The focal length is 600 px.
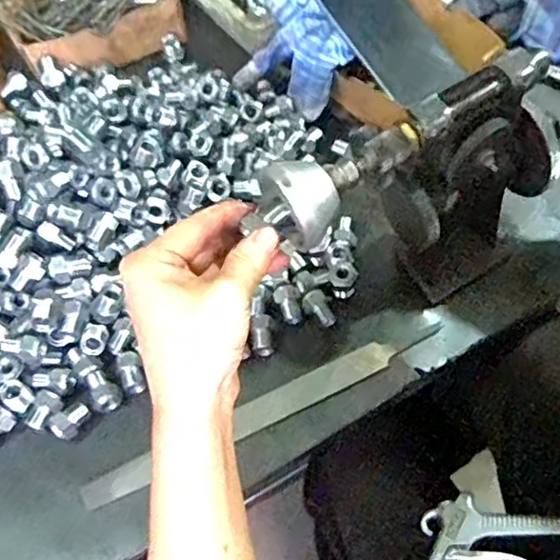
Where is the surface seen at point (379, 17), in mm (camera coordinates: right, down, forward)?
(97, -243, 596)

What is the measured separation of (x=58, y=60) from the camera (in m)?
0.647

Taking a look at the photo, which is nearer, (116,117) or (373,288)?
(373,288)

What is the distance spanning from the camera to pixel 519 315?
0.497m

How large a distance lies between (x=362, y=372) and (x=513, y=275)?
0.164m

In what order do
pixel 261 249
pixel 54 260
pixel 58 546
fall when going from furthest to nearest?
pixel 54 260 > pixel 58 546 > pixel 261 249

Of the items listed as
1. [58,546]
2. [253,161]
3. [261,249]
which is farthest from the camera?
[253,161]

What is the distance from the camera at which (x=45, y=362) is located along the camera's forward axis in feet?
1.599

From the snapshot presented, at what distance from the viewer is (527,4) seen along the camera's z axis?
61.7 cm

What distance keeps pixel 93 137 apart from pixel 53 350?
0.591 ft

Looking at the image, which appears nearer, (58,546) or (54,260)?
(58,546)

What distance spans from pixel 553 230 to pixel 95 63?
1.587ft

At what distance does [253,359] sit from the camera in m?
0.479

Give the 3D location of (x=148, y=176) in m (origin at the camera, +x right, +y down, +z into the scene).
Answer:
(-0.110, -0.084, 0.536)

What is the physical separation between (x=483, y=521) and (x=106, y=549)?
0.322 m

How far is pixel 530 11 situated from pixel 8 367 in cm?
58.8

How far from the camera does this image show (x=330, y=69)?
0.582m

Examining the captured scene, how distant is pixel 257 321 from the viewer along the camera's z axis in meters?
0.474

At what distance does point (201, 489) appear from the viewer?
28.3cm

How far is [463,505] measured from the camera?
0.517 m

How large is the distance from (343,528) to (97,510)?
255 millimetres

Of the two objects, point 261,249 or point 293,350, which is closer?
point 261,249

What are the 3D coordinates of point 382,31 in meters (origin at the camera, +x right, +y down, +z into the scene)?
(0.100, -0.230, 0.595)
